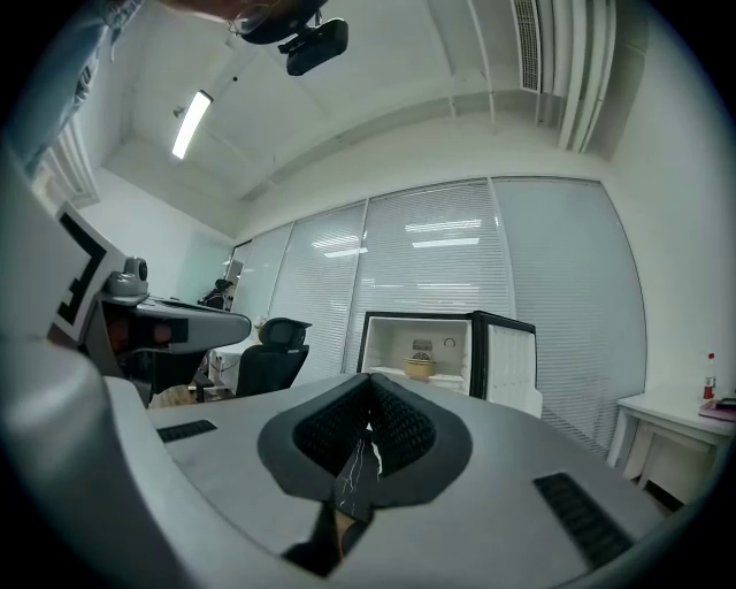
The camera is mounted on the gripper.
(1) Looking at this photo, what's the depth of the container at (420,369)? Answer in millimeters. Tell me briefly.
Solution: The camera sees the container at (420,369) at a depth of 640 mm.
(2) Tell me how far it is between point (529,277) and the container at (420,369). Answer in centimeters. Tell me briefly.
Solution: The real-world distance between point (529,277) and the container at (420,369) is approximately 86.3 cm.
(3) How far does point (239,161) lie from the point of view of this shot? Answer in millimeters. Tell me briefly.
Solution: The depth of point (239,161) is 2057 mm.
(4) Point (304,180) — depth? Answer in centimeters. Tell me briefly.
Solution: The camera sees point (304,180) at a depth of 230.7 cm.
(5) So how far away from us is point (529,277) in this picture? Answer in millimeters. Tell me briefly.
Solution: Point (529,277) sits 815 mm from the camera.
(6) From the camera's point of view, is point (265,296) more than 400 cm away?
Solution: no
